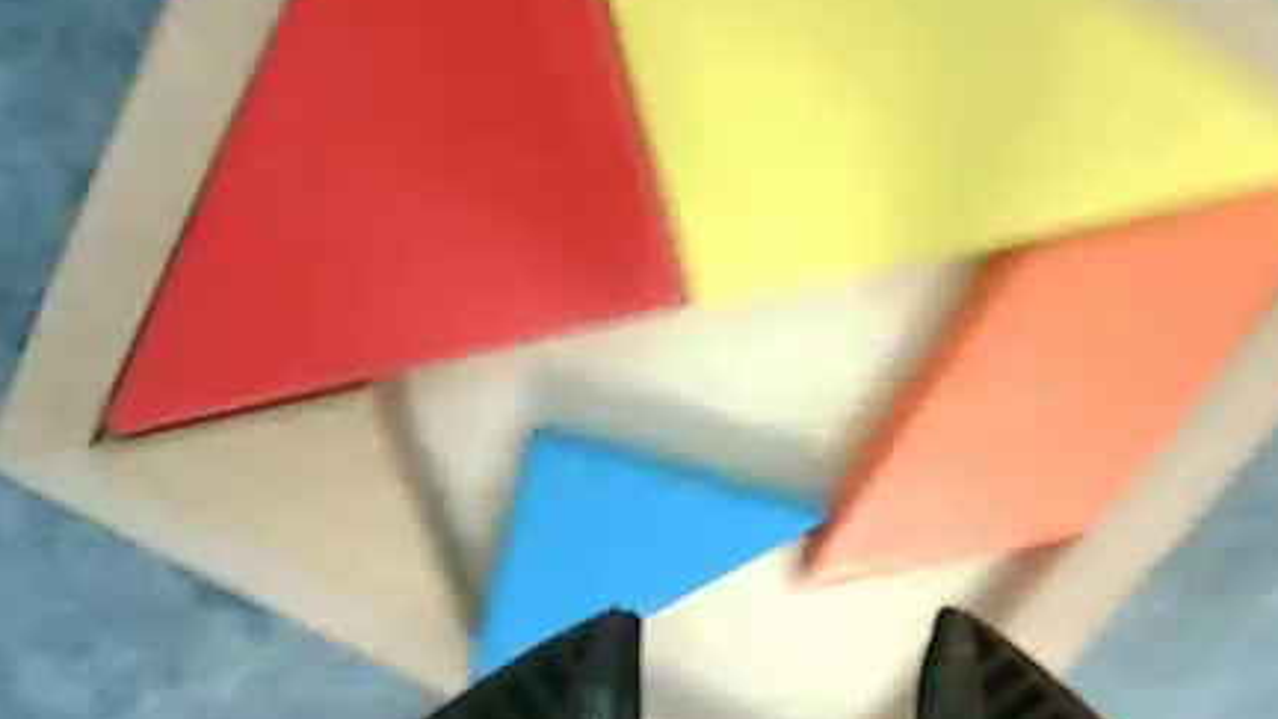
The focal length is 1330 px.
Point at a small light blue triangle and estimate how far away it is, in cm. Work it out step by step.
Location: (619, 539)
Edges: (596, 438), (655, 615)
Size in pixels = sqrt((655 - 596)**2 + (615 - 438)**2) = 187 px
True size ~ 2.3 cm
Depth = focal length * true size / size in pixels = 1330 * 2.3 / 187 = 16.4 cm
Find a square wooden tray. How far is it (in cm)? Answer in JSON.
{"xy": [161, 184], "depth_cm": 14.0}
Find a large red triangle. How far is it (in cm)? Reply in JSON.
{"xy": [424, 140], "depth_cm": 13.6}
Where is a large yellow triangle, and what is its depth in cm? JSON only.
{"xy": [883, 51], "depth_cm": 13.0}
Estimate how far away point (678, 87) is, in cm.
13.3
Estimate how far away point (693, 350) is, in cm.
15.1
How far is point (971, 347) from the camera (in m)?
0.142
